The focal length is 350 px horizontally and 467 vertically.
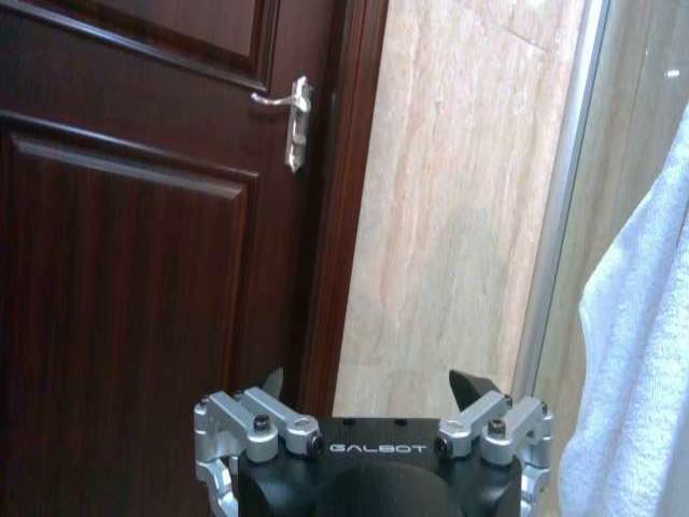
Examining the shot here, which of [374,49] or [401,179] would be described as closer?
[374,49]

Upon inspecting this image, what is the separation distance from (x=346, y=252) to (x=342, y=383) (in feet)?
0.679

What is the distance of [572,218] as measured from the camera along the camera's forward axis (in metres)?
0.846

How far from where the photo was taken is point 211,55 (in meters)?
0.657

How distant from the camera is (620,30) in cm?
85.4

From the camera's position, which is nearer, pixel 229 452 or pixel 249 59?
pixel 229 452

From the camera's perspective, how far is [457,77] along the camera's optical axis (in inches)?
28.59

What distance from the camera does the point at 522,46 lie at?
2.537ft

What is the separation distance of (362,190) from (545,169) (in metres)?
0.480

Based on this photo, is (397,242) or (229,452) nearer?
(229,452)

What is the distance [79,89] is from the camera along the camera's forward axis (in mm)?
596

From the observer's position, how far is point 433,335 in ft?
2.546

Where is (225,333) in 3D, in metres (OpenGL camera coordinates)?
(-0.262, -0.111, -0.729)

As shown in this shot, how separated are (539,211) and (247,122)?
69.0 cm

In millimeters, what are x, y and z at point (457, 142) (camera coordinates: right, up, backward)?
(226, 191, -743)

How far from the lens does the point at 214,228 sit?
69.5cm

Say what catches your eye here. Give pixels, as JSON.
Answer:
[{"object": "towel", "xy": [634, 355]}]

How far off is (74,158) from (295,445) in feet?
2.271
